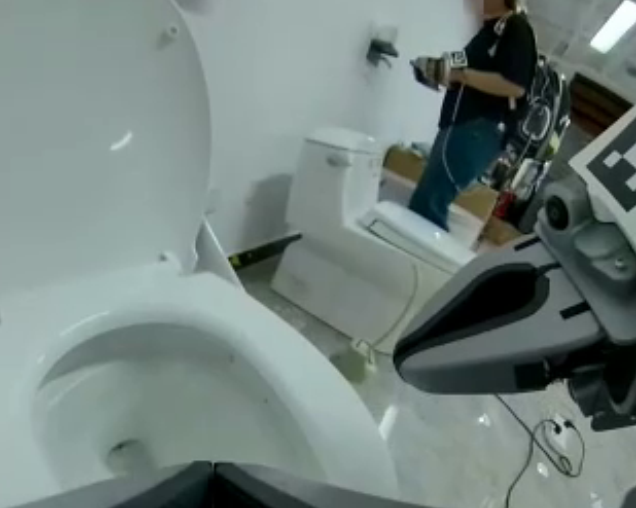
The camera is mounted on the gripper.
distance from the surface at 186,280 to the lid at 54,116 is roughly 25.3cm
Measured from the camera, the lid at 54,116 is 24.5cm away.
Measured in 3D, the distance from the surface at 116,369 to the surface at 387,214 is 92.3cm.
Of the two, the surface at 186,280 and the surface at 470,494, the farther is the surface at 470,494.
